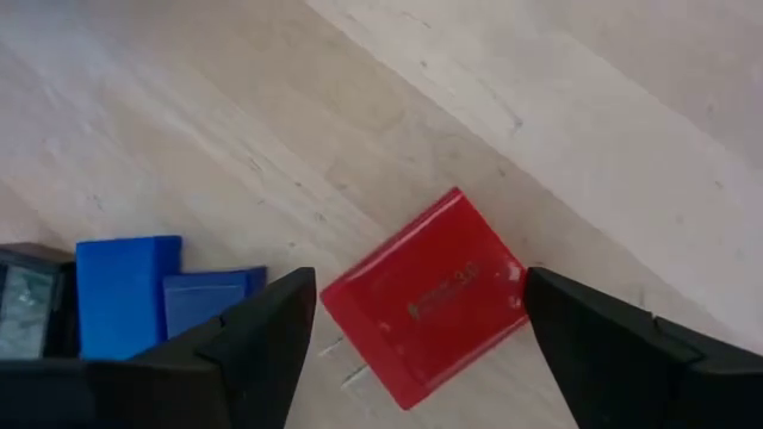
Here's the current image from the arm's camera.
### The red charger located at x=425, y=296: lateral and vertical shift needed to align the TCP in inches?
0.0 inches to the right, then 0.1 inches down

